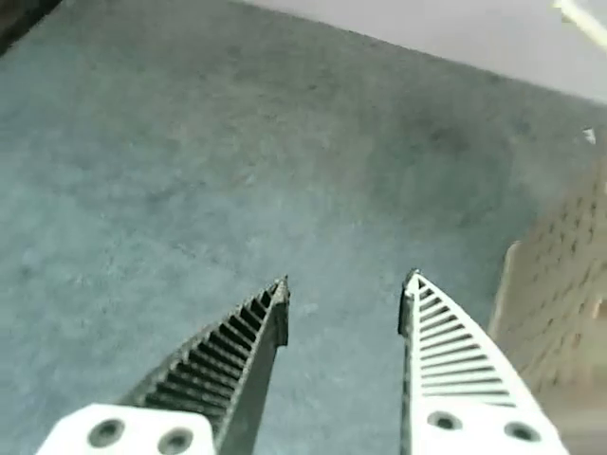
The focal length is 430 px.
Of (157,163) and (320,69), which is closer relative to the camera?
(157,163)

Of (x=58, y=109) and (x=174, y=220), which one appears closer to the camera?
(x=174, y=220)

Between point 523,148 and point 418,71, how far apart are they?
0.126 meters

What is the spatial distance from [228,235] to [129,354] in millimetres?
110

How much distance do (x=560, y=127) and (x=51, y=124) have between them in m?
0.468

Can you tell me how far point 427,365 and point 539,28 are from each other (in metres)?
0.405

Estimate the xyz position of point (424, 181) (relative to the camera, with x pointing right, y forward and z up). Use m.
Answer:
(0.105, 0.371, 0.040)

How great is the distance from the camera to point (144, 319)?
12.22 inches

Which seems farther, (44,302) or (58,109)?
(58,109)

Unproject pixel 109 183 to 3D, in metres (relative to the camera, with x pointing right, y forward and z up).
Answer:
(-0.163, 0.362, 0.037)

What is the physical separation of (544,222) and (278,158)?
0.213m

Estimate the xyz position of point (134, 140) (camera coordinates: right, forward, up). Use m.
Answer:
(-0.150, 0.383, 0.078)

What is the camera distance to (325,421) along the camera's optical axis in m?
0.284

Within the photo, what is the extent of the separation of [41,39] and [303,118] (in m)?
0.287

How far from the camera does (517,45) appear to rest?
405 mm

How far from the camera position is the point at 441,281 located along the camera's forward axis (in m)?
0.330

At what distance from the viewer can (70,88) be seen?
16.14 inches

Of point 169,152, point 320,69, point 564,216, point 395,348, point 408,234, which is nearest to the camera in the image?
point 564,216

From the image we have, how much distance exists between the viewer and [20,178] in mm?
362

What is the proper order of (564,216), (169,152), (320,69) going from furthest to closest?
(320,69) → (169,152) → (564,216)

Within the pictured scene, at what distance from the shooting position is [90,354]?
0.979ft

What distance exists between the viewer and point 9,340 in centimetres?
30.1

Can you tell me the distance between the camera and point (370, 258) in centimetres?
33.6
